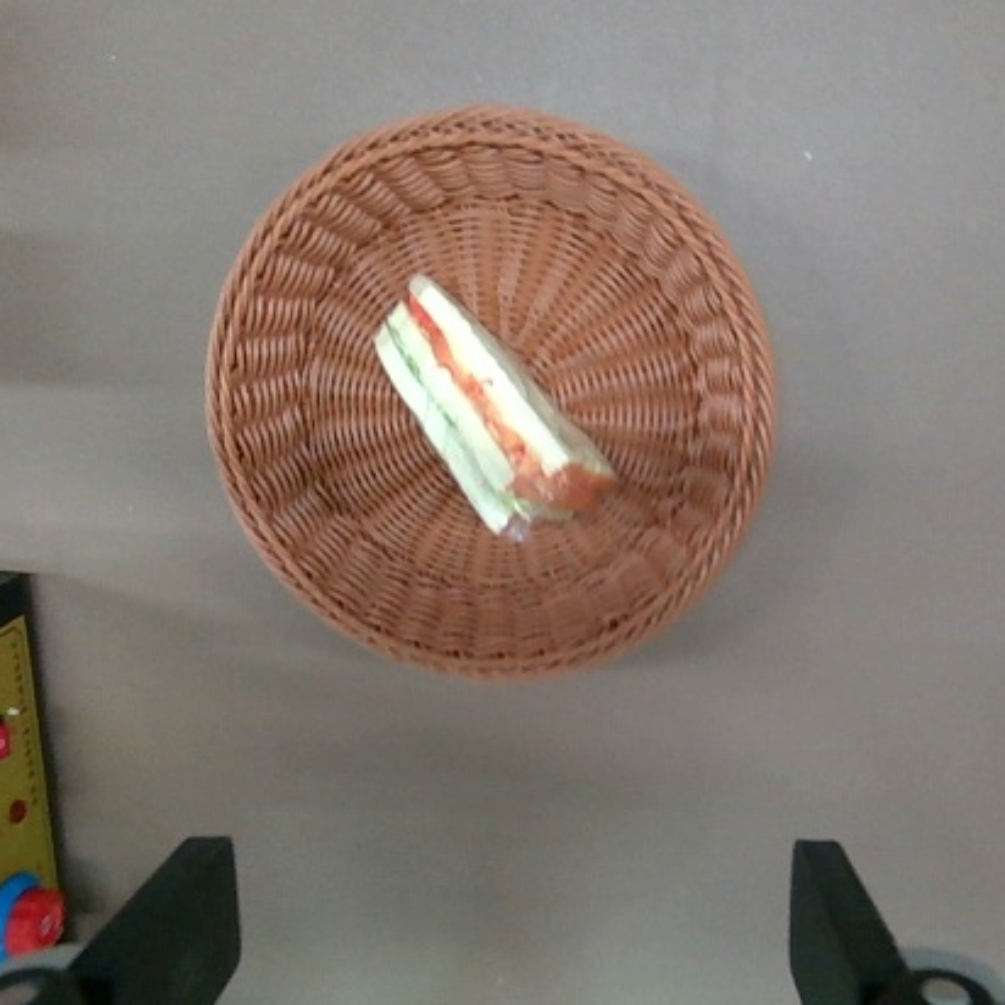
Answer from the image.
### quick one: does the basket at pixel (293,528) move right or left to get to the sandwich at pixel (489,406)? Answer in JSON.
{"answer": "right"}

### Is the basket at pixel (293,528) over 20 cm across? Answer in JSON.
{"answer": true}

